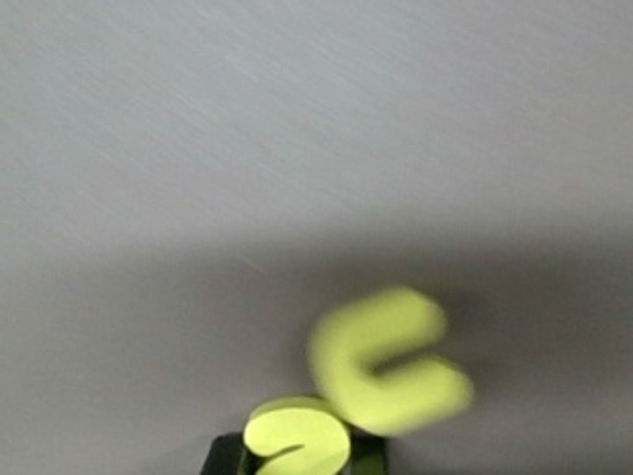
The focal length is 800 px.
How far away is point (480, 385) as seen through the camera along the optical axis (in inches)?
6.15

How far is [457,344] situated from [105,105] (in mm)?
83

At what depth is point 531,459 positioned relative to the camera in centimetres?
15.7

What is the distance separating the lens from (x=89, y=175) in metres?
0.16

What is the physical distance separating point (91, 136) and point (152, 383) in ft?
0.17

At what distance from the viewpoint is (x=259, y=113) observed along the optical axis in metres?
0.15

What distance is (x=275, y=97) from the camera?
0.15m

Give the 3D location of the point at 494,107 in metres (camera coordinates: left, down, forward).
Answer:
(-0.034, -0.025, 0.151)

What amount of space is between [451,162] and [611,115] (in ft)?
0.10

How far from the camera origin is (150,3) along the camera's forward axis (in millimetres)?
153

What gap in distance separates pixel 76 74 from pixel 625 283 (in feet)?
0.38

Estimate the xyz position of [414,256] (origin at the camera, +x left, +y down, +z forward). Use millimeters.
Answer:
(-19, 4, 155)

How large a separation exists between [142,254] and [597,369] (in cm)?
9.2

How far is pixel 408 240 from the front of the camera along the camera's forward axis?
154mm

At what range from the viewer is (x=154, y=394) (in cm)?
16.1

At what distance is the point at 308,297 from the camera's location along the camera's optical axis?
0.16m

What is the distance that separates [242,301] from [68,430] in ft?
0.14

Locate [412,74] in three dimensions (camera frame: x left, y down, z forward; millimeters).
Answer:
(-19, -32, 151)
